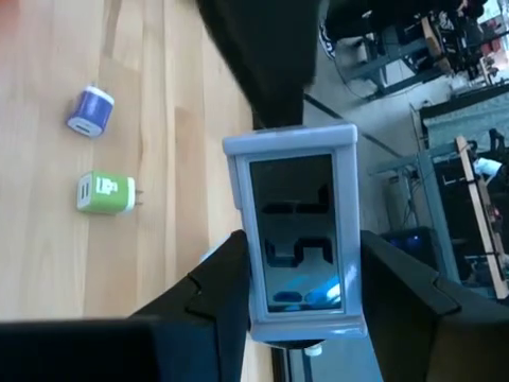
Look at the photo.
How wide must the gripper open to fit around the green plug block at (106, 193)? 1.9 in
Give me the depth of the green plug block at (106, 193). 11.7 in
